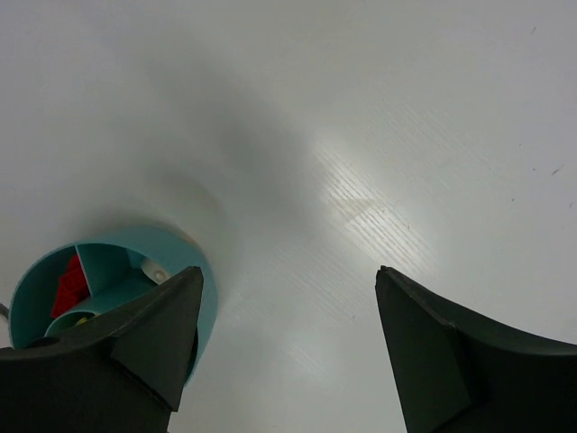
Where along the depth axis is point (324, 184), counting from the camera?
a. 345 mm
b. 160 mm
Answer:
a
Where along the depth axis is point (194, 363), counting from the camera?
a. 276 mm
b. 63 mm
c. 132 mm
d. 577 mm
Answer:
a
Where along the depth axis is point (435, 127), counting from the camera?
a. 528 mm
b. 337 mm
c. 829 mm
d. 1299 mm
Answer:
b
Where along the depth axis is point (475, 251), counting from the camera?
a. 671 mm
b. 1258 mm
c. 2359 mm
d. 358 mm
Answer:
d
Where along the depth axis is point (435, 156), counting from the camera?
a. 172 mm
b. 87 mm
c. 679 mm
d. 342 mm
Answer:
d
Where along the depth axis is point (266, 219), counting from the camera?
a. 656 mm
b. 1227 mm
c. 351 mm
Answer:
c
